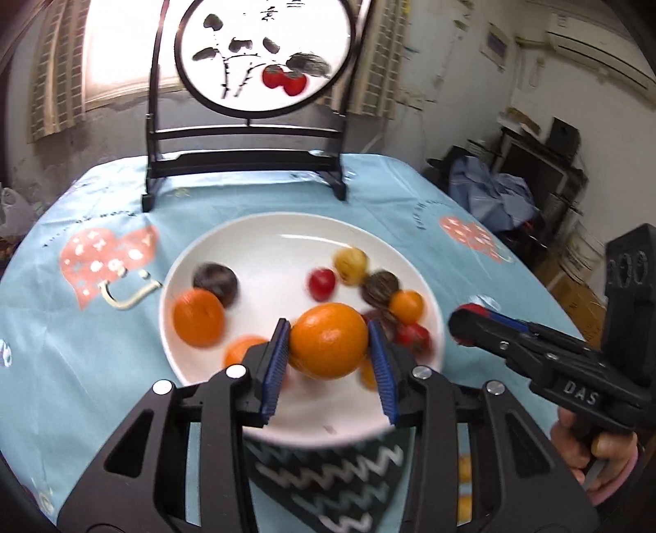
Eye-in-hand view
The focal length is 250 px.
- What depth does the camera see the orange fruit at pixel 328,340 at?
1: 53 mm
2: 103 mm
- 2: 103 mm
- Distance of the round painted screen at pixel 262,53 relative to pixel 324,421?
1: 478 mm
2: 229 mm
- 1: 478 mm
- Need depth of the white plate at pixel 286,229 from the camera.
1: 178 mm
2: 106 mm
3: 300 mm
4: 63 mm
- 3: 300 mm
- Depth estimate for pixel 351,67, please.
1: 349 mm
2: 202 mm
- 1: 349 mm
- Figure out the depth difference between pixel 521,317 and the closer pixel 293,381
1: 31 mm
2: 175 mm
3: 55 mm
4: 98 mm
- 4: 98 mm
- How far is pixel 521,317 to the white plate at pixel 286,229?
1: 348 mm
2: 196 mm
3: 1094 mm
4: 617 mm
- 1: 348 mm
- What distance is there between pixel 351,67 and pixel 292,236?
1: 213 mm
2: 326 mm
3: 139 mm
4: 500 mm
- 2: 326 mm
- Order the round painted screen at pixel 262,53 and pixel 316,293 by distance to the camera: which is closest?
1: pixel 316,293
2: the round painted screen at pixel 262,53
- 1: pixel 316,293
